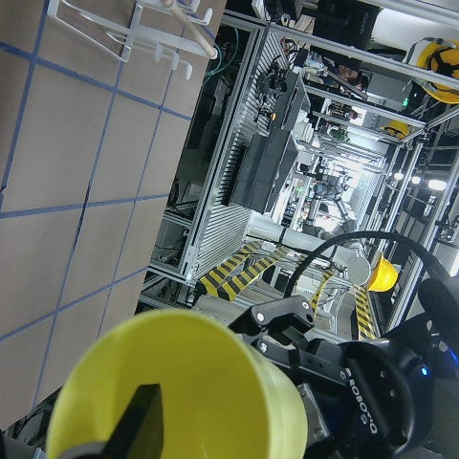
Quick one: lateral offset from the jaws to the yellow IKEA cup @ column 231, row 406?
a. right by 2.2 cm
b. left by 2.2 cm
b
